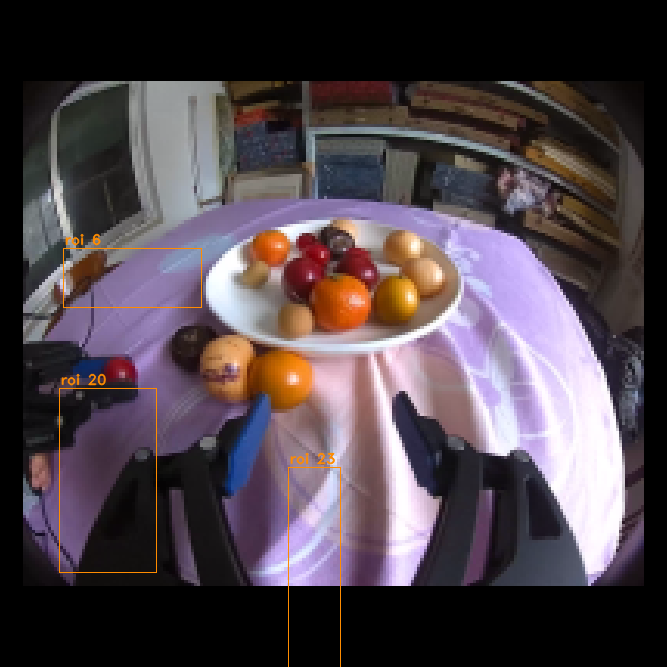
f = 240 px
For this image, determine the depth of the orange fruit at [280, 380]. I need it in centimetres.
13.5 centimeters
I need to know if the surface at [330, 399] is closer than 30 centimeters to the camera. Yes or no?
yes
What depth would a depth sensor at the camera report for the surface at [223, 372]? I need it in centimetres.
13.2 centimeters
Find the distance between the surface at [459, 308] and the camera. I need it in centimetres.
22.7 centimeters
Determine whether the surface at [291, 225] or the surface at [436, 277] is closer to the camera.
the surface at [436, 277]
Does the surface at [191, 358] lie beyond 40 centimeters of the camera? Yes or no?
no
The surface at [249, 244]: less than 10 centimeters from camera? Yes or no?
no
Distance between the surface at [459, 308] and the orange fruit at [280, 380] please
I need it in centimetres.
19.8 centimeters
